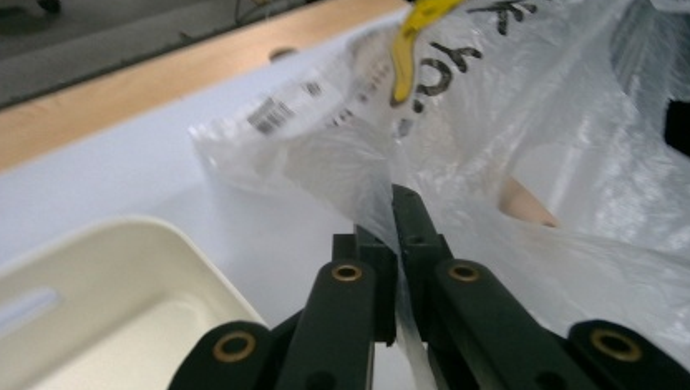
How far is it from pixel (78, 68) over to pixel (272, 319) in centimeters? Just the number. 136.4
Can you estimate how far pixel (247, 277) is from pixel (138, 316) in centimeters? Just the number. 7.4
What is the depth value of pixel (272, 319) in centimeters? Just the number. 25.4
Estimate the distance between the camera and pixel (218, 263). (in centimeters) Just the number. 27.1
Give the 3D distance separating pixel (218, 263) and pixel (88, 370). (in centimeters) Just the number. 9.8
In this picture, how far from the camera is pixel (88, 370) in centimeters? Just the number. 21.9
Does pixel (138, 316) appear closer to the camera than pixel (40, 312) in this picture? True or false? false
camera to pixel (78, 68) distance pls
(in centimeters) Just the number. 119.9
